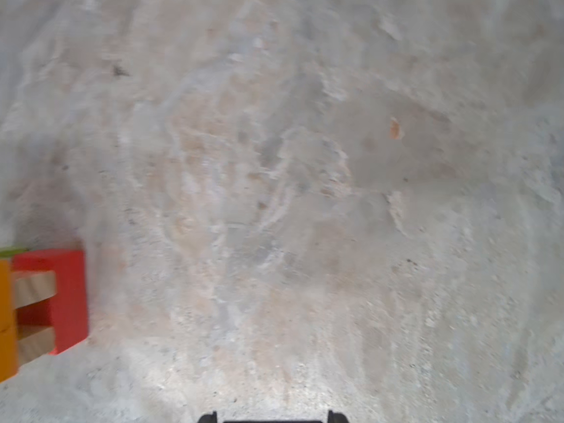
Operator: Along the viewing direction, how far away is point <175, 72>? [mm] A rough figure will do. Digits only.
Robot: 216
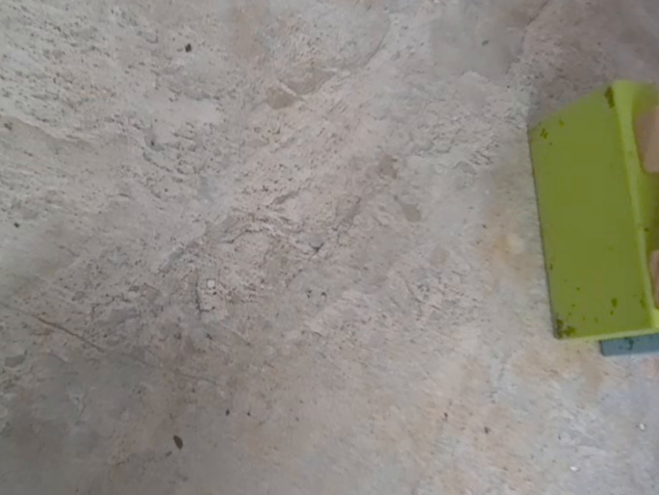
Operator: Along the viewing direction, how far away is point <603, 476>? [mm] A rough figure will do. Digits only.
Robot: 197
